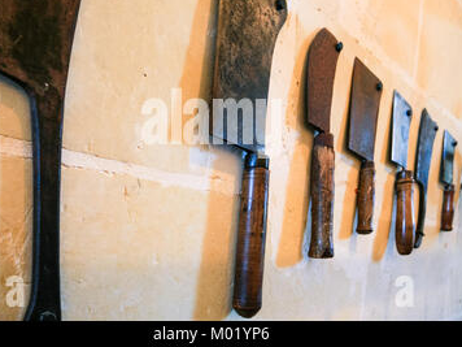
dist the long black handle located at [46, 207] to the worn wooden grip located at [251, 238]?
Options: 24 cm | 41 cm | 8 cm | 14 cm
24 cm
Would you mind estimating how wide the worn wooden grip located at [251, 238] is?
Options: 7 cm | 3 cm
3 cm
what is distance of the long black handle located at [46, 207] to the camera
Options: 9 cm | 18 cm | 40 cm
40 cm
